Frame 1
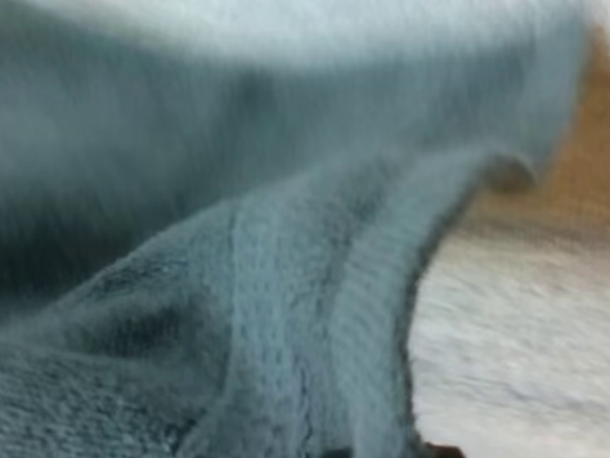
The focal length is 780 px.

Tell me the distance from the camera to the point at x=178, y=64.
0.370m.
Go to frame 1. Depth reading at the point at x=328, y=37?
0.352m.
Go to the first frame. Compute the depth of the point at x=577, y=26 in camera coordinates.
0.312m.
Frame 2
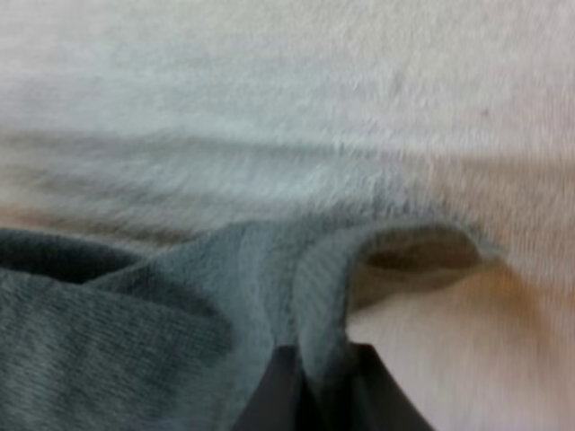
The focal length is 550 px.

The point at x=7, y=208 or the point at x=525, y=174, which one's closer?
The point at x=525, y=174.
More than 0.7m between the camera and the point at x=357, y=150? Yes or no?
No.
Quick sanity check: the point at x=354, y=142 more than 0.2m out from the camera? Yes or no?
Yes.
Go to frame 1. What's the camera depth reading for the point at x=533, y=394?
0.330m.
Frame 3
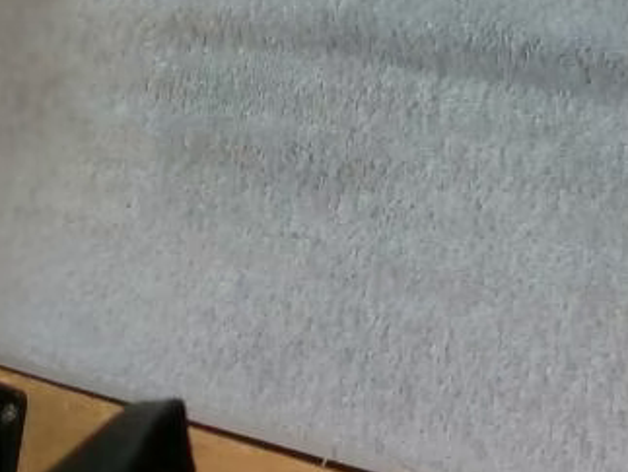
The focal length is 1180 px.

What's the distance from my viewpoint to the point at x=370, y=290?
0.415m.
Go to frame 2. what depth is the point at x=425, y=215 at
0.351m.
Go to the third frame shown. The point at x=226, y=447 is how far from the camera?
0.455m.
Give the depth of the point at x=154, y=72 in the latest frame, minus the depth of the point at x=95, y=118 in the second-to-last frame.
0.082m.
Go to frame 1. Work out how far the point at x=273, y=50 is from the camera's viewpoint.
0.360m.
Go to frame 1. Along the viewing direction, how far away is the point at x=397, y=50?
0.340m.
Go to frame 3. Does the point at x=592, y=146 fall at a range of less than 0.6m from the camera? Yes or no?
Yes.
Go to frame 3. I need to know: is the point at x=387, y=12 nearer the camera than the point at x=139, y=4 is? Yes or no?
Yes.
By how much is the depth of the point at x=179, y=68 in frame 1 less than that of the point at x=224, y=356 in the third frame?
0.091m.
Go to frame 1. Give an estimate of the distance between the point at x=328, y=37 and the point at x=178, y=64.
0.072m.
